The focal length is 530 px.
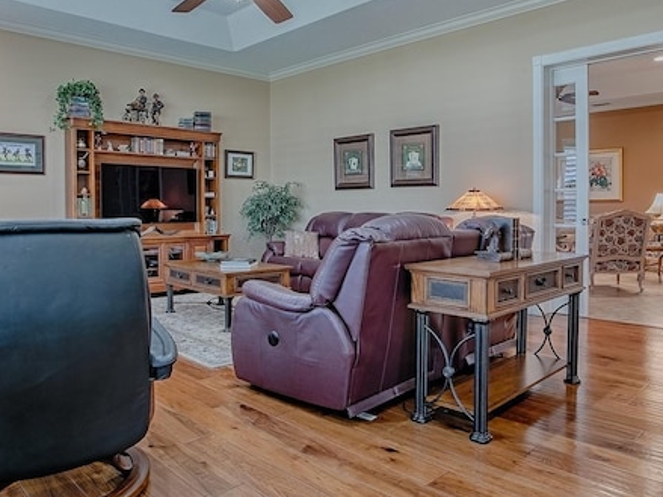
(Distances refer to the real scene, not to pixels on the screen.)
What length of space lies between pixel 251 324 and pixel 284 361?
1.01ft

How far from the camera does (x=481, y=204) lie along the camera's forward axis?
497 centimetres

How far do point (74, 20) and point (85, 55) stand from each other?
67 centimetres

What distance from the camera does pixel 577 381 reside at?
3.19 meters

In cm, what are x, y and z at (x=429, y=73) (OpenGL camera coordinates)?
(110, 197, -580)

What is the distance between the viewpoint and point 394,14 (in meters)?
5.25

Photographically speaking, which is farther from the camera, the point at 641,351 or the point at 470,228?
the point at 641,351

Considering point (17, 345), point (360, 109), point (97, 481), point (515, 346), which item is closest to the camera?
point (17, 345)

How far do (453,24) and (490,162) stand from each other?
1.54m

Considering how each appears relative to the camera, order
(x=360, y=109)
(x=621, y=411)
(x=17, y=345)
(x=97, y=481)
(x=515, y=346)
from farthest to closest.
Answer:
(x=360, y=109) → (x=515, y=346) → (x=621, y=411) → (x=97, y=481) → (x=17, y=345)

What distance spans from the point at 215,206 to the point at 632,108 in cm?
764

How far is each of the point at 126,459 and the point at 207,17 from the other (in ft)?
17.9

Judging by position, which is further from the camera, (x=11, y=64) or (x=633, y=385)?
(x=11, y=64)

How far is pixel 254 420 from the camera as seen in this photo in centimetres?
270

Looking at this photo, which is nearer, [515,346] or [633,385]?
[633,385]

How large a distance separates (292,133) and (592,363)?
5161mm

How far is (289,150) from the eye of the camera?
24.9 ft

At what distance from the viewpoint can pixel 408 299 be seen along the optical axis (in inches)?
106

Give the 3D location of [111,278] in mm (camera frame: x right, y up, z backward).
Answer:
(-730, -97, -1799)

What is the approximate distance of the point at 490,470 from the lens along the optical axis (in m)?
2.16

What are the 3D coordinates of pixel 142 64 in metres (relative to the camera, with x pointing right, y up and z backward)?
(-2.34, 2.29, -6.52)

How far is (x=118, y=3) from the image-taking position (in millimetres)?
5545

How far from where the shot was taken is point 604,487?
2022 millimetres
